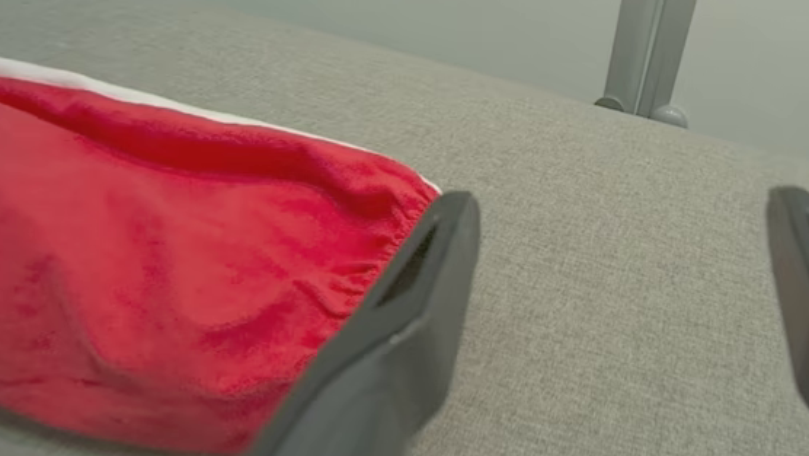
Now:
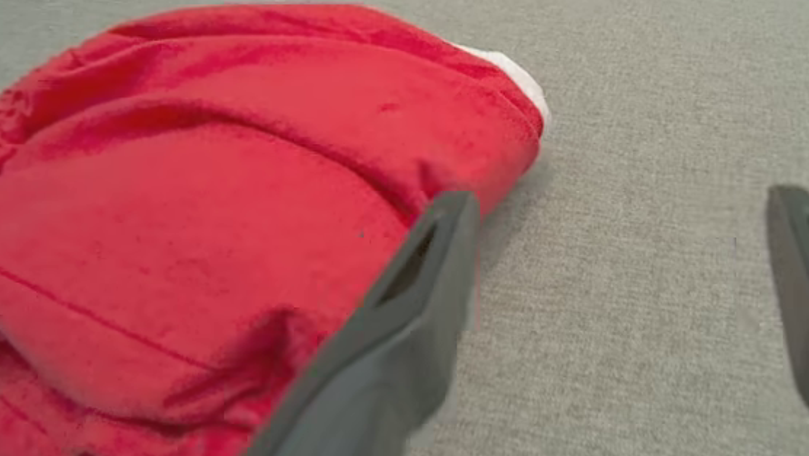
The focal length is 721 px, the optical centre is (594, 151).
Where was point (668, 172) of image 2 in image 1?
[672, 324]
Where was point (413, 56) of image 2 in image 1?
hidden
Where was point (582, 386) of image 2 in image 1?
out of view
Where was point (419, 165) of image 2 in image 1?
hidden
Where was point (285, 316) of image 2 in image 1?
hidden
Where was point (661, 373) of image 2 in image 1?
out of view
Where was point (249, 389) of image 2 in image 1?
out of view
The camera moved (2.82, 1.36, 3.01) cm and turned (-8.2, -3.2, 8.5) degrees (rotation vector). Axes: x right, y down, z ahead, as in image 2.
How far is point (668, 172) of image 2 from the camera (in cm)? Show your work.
Same point in image 1: (672, 324)
Lens distortion: small
Corrected for the turn = (672, 324) rotated by (8.2, 3.2, -8.5) degrees = (728, 203)
Disparity in x = 728 - 668 = 60 px
Pixels from centre = 728 - 594 = 134 px
Depth = (focal length * move right - pixels from centre * move ahead) / disparity = (721 * 2.82 - 134 * 3.01) / 60 = (2033.22 - 403.34) / 60 = 1629.88 / 60 = 27.2 cm
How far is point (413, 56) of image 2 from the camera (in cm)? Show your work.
Same point in image 1: hidden, so can't triangulate
Depth: about 23.8 cm
